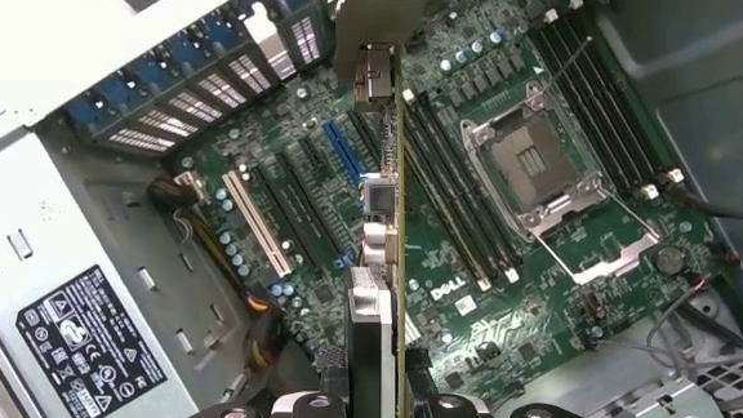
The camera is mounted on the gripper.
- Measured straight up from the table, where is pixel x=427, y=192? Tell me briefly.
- Relative to the table, the height of pixel x=427, y=192 is 2.1 cm.
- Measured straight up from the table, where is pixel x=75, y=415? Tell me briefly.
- Measured up from the table, pixel x=75, y=415 is at 16.6 cm.
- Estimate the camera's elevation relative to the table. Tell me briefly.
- The camera is 39.6 cm above the table.
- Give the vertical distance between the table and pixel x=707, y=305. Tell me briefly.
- Relative to the table, the height of pixel x=707, y=305 is 0.0 cm.
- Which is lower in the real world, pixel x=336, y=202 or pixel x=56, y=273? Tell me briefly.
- The one that's lower is pixel x=336, y=202.
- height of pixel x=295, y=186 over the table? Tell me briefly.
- Pixel x=295, y=186 is 2.6 cm above the table.
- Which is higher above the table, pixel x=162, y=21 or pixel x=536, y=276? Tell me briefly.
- Of pixel x=162, y=21 and pixel x=536, y=276, pixel x=162, y=21 is higher.
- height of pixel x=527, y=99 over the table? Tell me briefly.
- Measured up from the table, pixel x=527, y=99 is at 1.8 cm.
